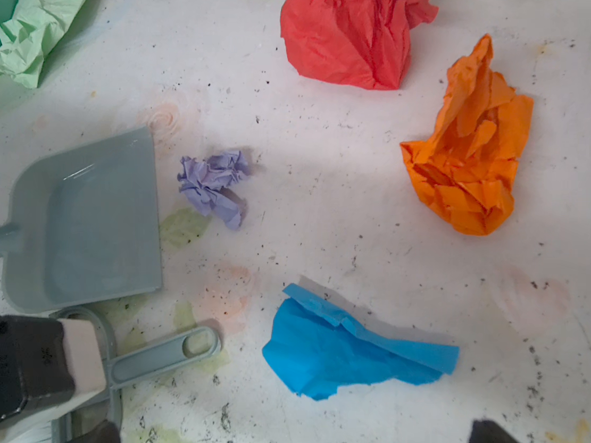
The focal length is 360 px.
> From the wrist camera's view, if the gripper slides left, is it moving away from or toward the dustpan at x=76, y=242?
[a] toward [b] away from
[a]
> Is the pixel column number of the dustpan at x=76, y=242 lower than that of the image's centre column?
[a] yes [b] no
[a]
